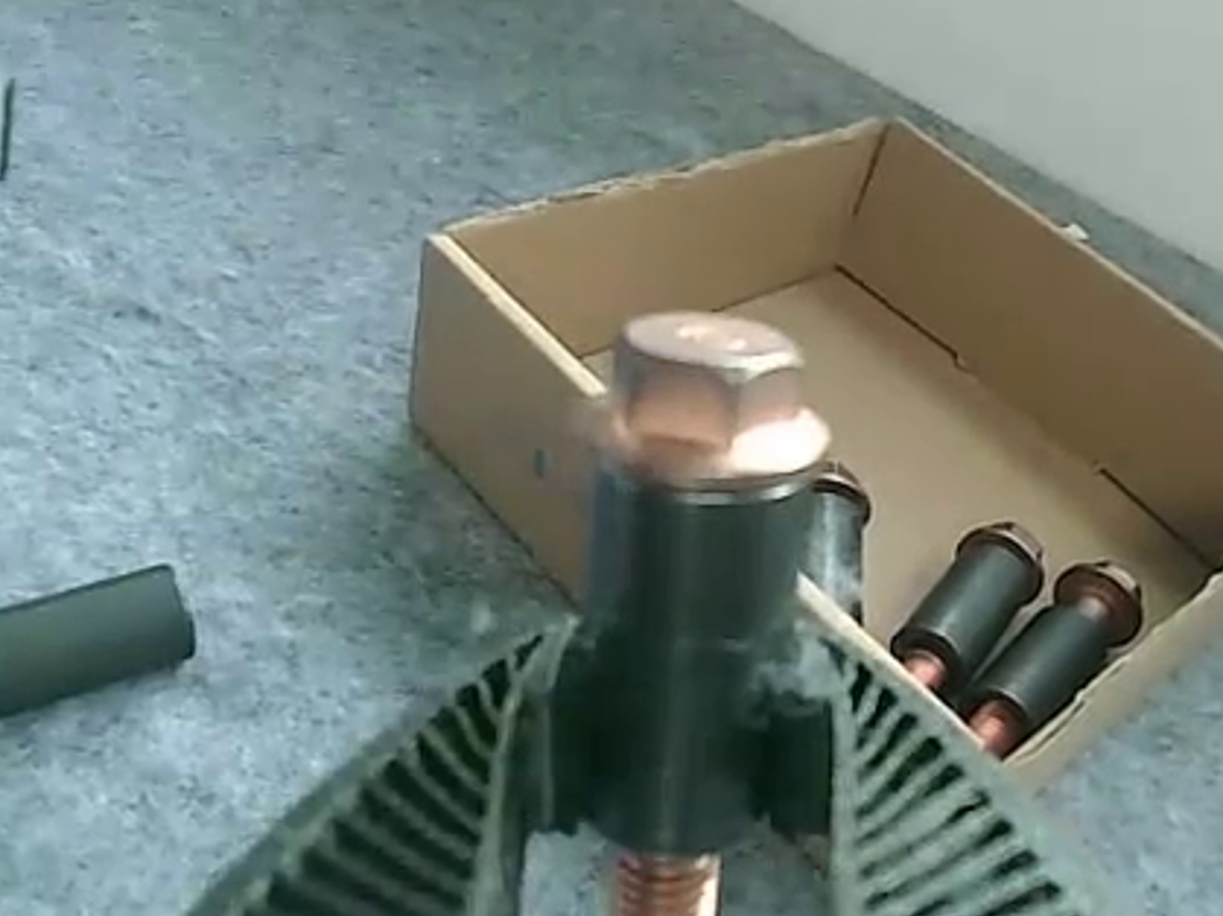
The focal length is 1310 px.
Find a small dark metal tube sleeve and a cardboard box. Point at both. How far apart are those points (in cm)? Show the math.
Small dark metal tube sleeve: pixel (53, 649), depth ≈ 21.7 cm
Cardboard box: pixel (999, 374), depth ≈ 35.9 cm
Difference across the image ≈ 18.8 cm
Depth difference = 35.9 - 21.7 = 14.2 cm
Total distance = √(difference across the image² + depth difference²) = √(18.8² + 14.2²) = 23.6 cm
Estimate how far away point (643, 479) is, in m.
0.103
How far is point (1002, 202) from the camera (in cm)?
34.2
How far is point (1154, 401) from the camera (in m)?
0.328
